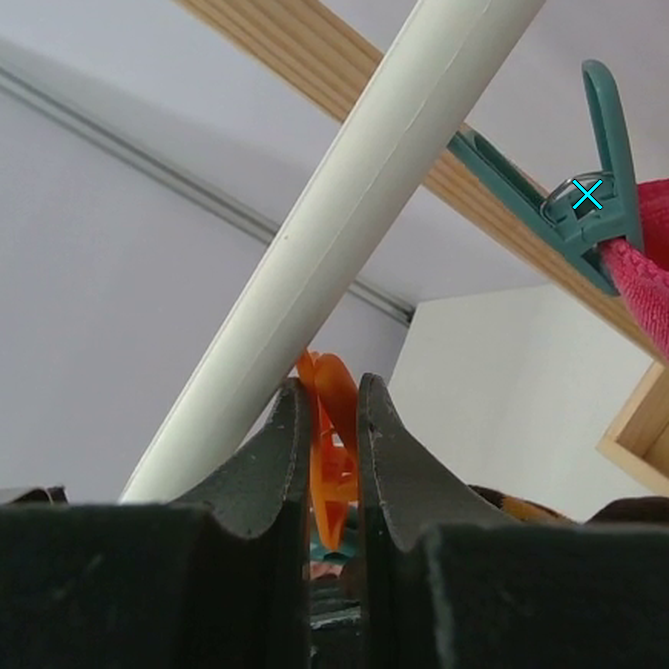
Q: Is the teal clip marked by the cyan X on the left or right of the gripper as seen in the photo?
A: right
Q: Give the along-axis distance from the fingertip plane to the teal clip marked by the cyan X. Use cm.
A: 2.1
